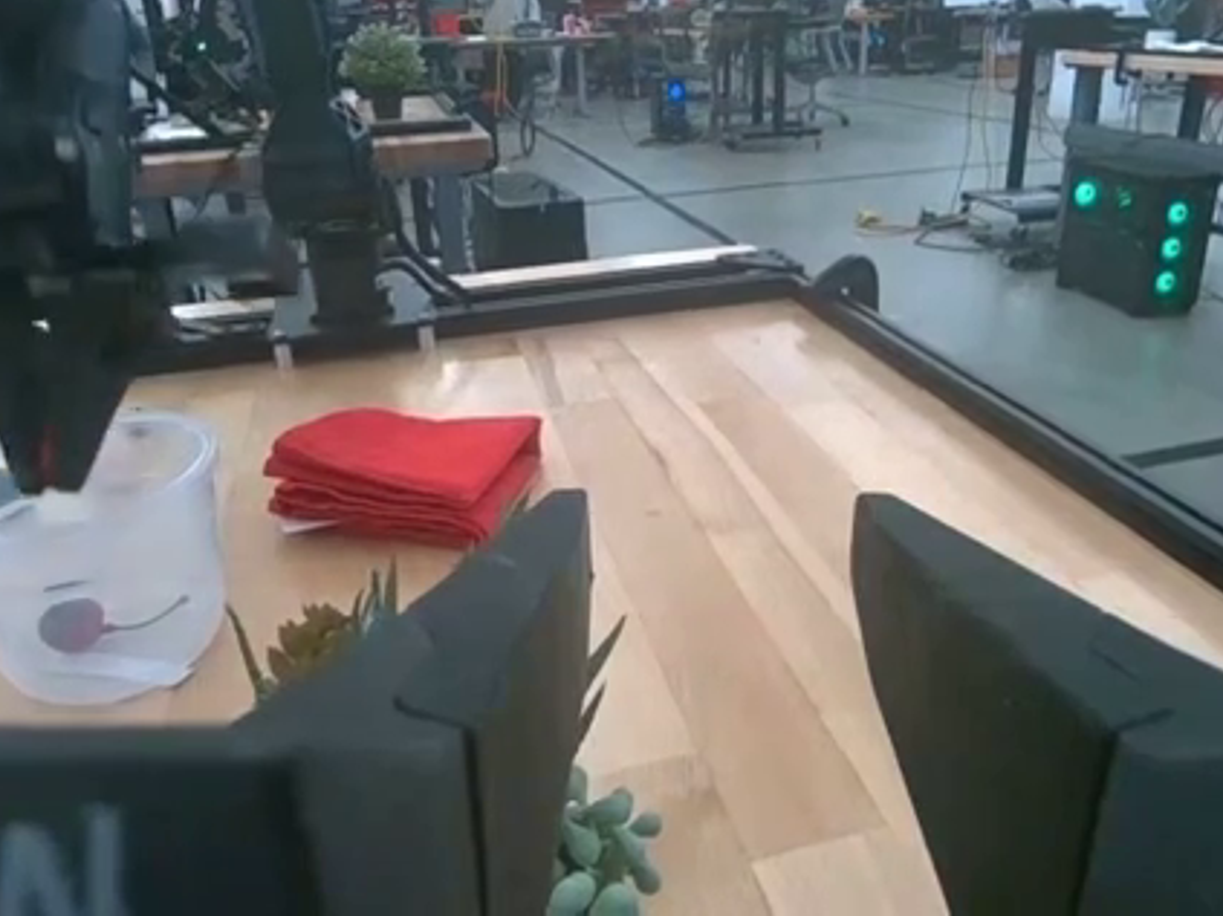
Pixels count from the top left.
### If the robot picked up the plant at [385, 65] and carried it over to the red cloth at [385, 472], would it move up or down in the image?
down

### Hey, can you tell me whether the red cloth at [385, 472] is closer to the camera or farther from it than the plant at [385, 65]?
closer

